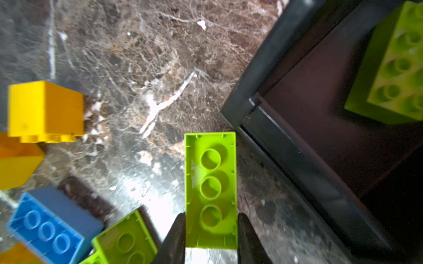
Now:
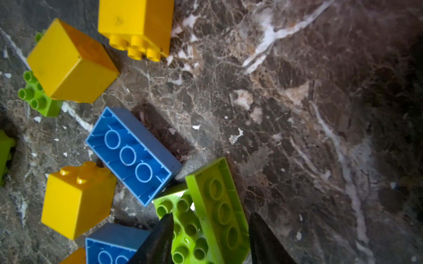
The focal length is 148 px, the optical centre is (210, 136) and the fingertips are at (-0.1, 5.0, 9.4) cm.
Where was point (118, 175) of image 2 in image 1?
[39, 252]
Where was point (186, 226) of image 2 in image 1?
out of view
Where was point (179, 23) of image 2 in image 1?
[88, 109]
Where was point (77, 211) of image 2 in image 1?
out of view
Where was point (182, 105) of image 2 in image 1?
[100, 172]
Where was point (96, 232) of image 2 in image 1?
out of view
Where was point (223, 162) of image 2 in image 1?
[134, 215]
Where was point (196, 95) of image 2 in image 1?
[109, 162]
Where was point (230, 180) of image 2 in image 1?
[143, 229]
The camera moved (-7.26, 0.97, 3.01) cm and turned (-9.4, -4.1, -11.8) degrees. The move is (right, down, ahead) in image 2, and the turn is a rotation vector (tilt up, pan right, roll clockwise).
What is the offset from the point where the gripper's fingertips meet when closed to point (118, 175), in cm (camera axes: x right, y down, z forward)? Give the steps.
Same point in image 1: (39, 252)
Lens distortion: small
With the camera's turn undone = (39, 252) rotated by (9.4, 4.1, 11.8) degrees = (60, 181)
Disparity in x = 60 − 118 = -58 px
Pixels from centre = 60 − 210 = -150 px
Depth = (focal length × move right − pixels from centre × move ahead) / disparity = (148 × (-7.26) − (-150) × 3.01) / (-58) = (-1074.48 − (-451.5)) / (-58) = -622.98 / (-58) = 10.7 cm
Right of the camera = (x − centre x) × depth / focal length = (118 − 210) × 10.7 / 148 = -6.7 cm
Down from the camera = (y − centre y) × depth / focal length = (175 − 136) × 10.7 / 148 = 2.8 cm
From the fingertips = (right, down, depth) − fingertips = (-6.7, 2.8, 10.7) − (-0.1, 5.0, 9.4) = (-6.6, -2.2, 1.3) cm
Would closing now pinch that exact spot? no
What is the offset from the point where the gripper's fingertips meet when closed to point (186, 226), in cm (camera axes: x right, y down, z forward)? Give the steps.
Same point in image 1: out of view, so can't triangulate
Estimated depth ≈ 9.9 cm
Right of the camera ≈ -1.6 cm
Down from the camera ≈ 5.6 cm
From the fingertips = (right, down, depth) − fingertips = (-1.6, 5.6, 9.9) − (-0.1, 5.0, 9.4) = (-1.5, 0.6, 0.5) cm
Would closing now pinch that exact spot? yes
